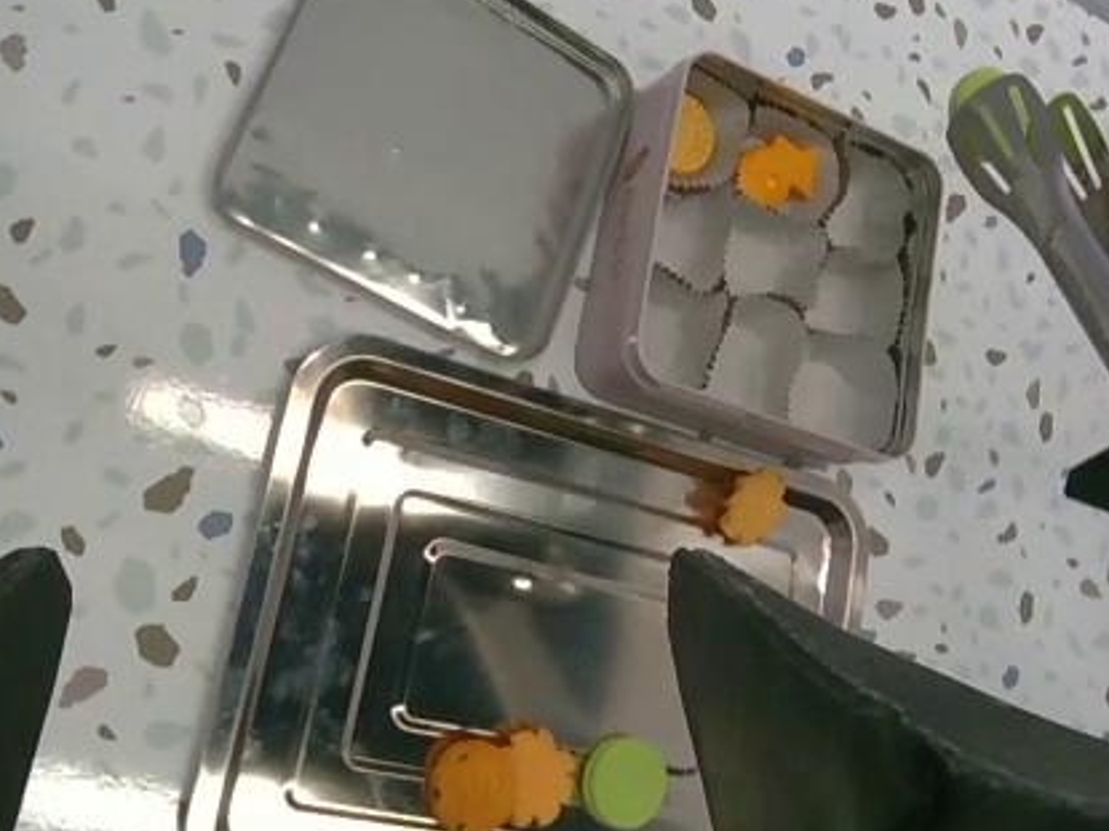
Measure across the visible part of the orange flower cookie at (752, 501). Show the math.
Physical size ≈ 3.8 cm
Opposite edges: (752, 474), (752, 543)
Size in the image = 543 - 474 = 69 px
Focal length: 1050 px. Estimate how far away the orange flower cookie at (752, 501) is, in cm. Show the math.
Depth = focal length * physical size / size in the image = 1050 * 3.8 / 69 = 57.8 cm
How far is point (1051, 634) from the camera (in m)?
0.655
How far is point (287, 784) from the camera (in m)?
0.461
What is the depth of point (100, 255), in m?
0.460
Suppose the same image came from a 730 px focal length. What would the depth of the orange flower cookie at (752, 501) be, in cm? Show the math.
Depth = focal length * physical size / size in the image = 730 * 3.8 / 69 = 40.2 cm
